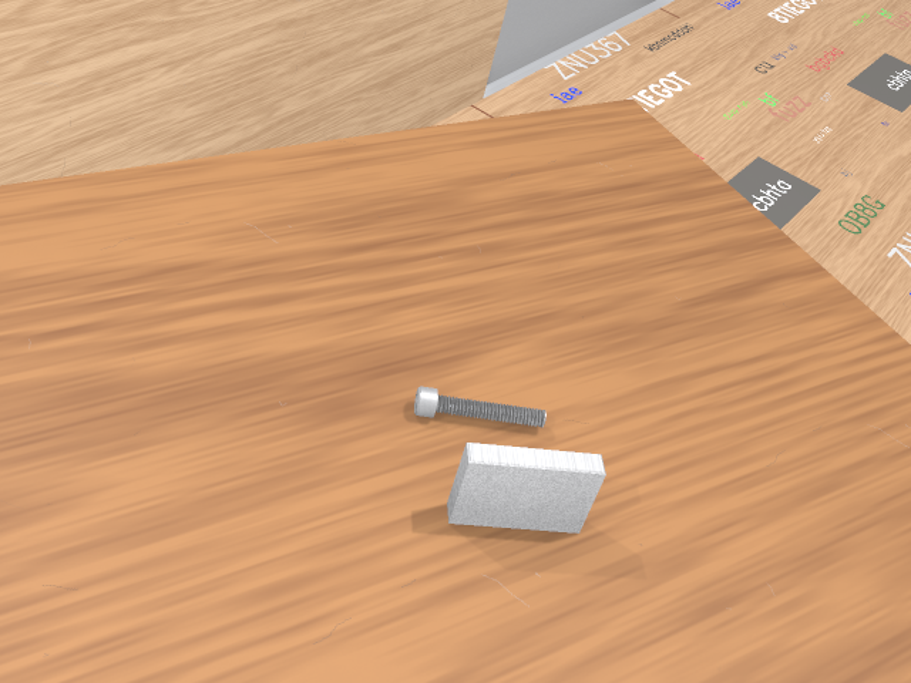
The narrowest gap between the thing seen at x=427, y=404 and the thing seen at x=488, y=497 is 42 mm.
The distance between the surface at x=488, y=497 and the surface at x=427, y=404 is 58 mm.
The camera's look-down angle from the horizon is 41°.
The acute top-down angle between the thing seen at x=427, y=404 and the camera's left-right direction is 1°.
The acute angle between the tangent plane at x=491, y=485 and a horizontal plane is 90°.
